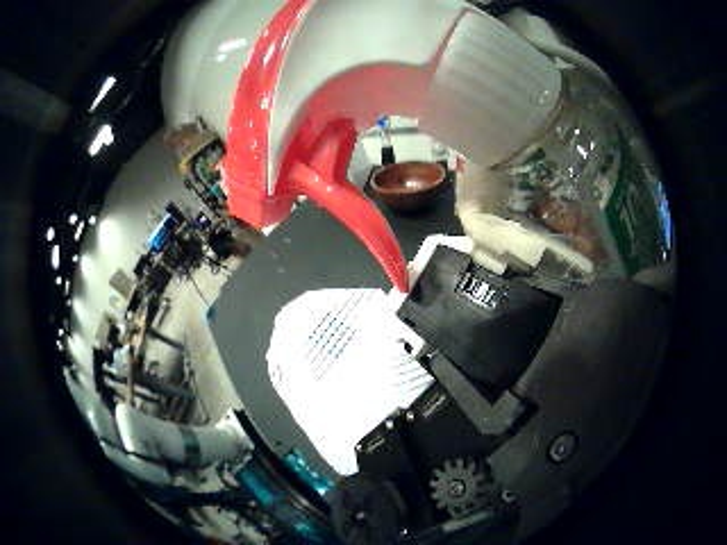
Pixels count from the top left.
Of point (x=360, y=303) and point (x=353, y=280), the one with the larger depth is point (x=353, y=280).
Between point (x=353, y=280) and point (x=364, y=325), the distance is 5.3 inches.
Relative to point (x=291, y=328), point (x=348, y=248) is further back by 6.8 inches.
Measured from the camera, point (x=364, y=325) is 9.4 inches away.
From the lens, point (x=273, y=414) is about 9.0 inches away.
